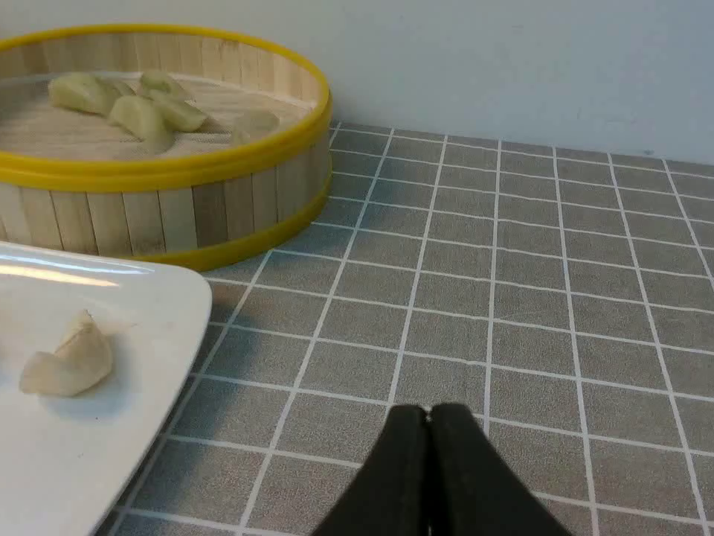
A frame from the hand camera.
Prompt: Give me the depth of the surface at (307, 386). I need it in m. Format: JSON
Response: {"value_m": 0.338}

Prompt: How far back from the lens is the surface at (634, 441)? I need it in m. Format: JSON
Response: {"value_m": 0.313}

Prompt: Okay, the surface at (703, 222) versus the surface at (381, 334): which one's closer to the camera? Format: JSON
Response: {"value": "surface at (381, 334)"}

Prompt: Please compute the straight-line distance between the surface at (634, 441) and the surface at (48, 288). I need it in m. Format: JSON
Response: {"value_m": 0.315}

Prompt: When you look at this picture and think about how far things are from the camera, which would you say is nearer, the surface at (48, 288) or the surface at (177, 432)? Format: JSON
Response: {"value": "surface at (177, 432)"}

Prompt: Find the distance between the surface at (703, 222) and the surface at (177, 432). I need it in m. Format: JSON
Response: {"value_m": 0.395}

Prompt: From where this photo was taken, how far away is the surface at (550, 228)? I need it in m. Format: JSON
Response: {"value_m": 0.472}

